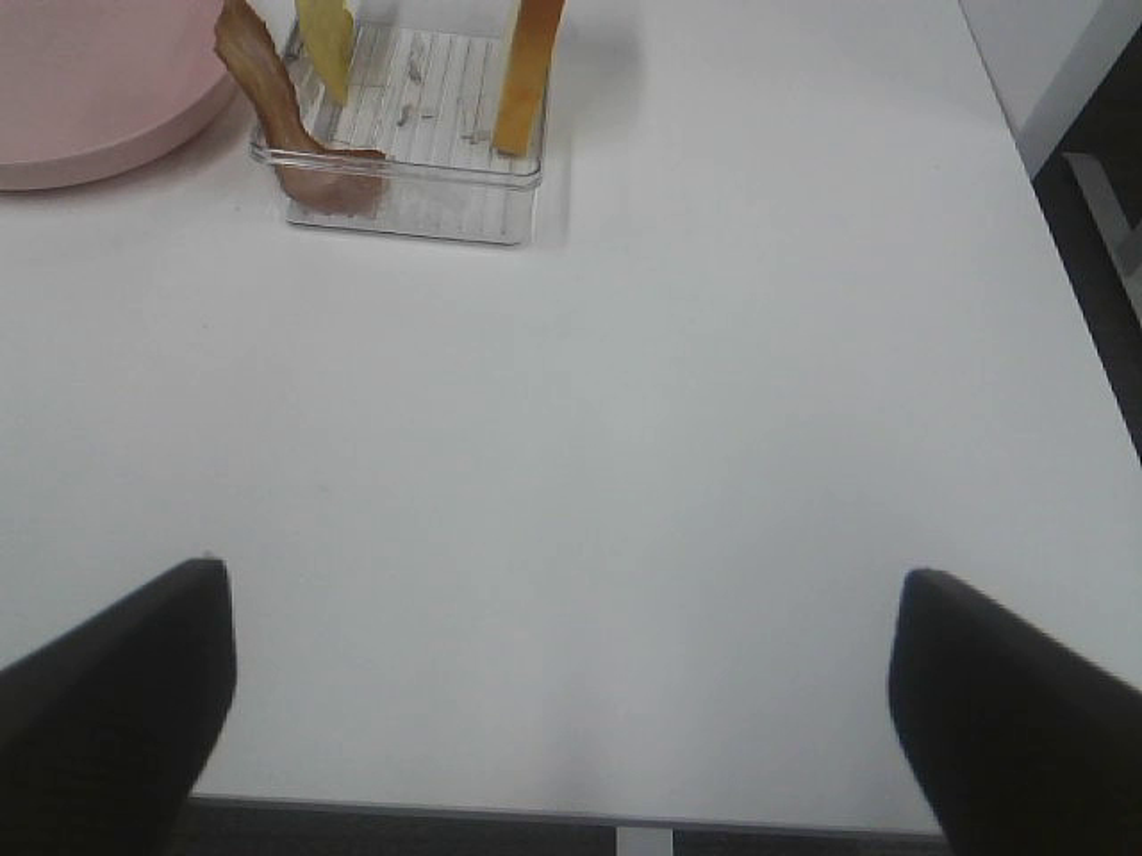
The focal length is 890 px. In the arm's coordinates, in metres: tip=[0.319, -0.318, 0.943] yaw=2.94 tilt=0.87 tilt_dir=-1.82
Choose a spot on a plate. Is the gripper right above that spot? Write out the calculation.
Plate: at (109, 81)
Spot straight below the gripper: (524, 788)
Error right in the image ≈ -0.212 m
Error up in the image ≈ 0.325 m
Image right, in the arm's axes = (cos(yaw), sin(yaw)) = (cos(2.94), sin(2.94)) = (-0.980, 0.200)
Image up, in the arm's axes = (-sin(yaw), cos(yaw)) = (-0.200, -0.980)
Move = error right × image right + error up × image up = -0.212 × (-0.980, 0.200) + 0.325 × (-0.200, -0.980) = (0.143, -0.361) m
Target = tip + move = (0.319, -0.318) + (0.143, -0.361) = (0.462, -0.679) m
Distance to move = √(0.143² + (-0.361)²) = 0.388 m
Lined up (within 0.02 m)? 0.388 ≥ 0.02, so no
